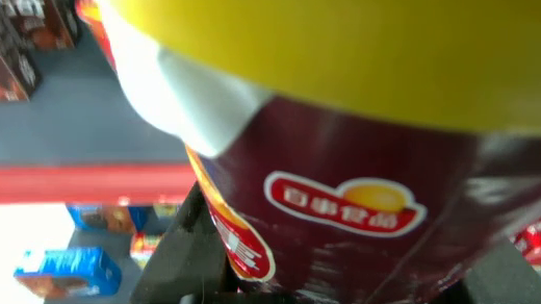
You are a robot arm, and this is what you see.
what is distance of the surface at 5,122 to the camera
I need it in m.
0.351

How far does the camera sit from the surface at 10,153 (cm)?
32.4

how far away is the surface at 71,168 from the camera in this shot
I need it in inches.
12.6

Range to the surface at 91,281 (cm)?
58.2

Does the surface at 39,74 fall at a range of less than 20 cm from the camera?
No.

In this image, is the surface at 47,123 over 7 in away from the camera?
Yes.

